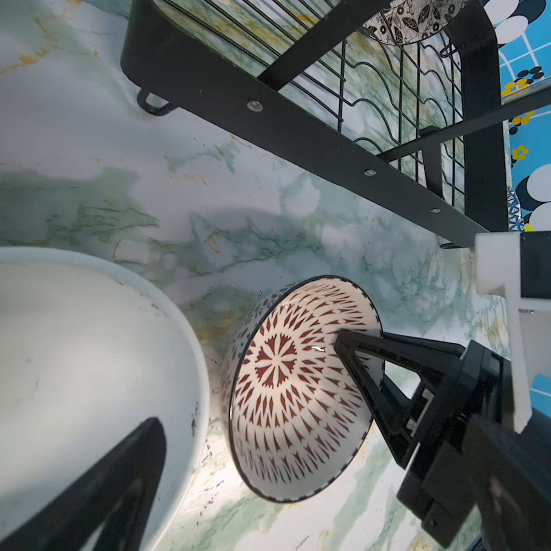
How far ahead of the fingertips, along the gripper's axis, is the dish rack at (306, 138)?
roughly 135 millimetres
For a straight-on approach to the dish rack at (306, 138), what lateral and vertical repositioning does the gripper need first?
left: 1 millimetre / up: 65 millimetres
